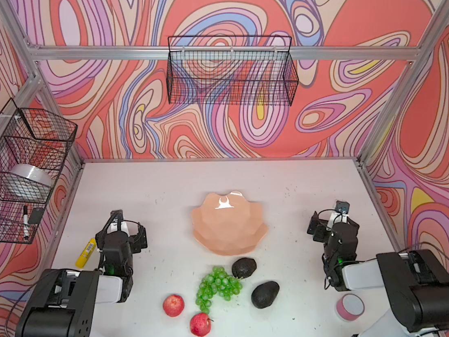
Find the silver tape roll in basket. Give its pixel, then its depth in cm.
(22, 177), 70.1 cm
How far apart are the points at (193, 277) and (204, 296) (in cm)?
8.4
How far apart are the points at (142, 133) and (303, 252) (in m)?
0.742
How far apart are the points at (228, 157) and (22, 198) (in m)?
0.779
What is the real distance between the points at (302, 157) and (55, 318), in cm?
109.3
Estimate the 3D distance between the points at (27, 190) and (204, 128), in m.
0.655
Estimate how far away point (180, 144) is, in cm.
122.2
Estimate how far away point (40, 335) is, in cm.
44.0
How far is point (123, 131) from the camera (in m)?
1.167
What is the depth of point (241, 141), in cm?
122.8
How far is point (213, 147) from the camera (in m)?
1.246
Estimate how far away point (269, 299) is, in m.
0.824
